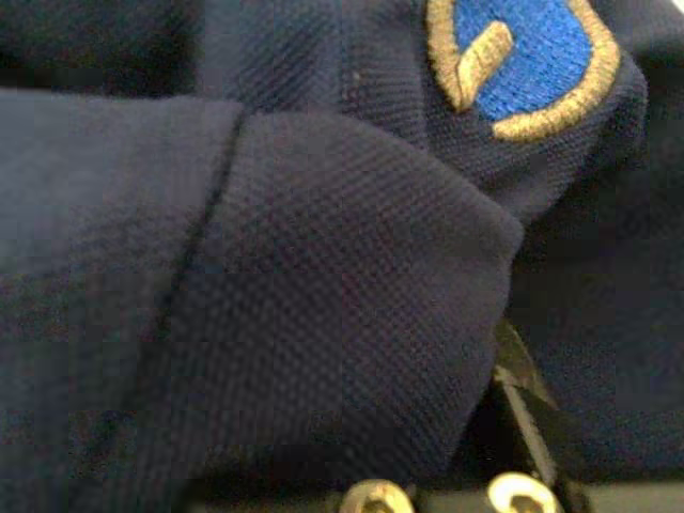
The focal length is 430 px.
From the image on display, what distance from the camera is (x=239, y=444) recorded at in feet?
0.179

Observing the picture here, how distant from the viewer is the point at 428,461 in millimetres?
62

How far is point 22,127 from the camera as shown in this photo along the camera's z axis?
0.061 meters

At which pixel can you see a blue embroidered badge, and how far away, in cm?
(525, 60), 7.0 cm

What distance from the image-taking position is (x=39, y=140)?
6.0 cm

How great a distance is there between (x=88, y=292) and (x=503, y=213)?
58 mm

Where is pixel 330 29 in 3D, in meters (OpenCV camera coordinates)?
(-0.002, -0.029, 0.057)

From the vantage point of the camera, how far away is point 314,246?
0.175 ft

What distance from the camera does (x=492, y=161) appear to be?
0.069 metres

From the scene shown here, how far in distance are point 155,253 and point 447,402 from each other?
0.146ft

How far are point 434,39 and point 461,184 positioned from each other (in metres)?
0.024

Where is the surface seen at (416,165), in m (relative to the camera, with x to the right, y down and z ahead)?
(0.010, -0.011, 0.058)

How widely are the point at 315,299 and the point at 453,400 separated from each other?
0.086 feet

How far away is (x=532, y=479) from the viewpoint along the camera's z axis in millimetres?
58

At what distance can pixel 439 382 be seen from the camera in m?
0.061
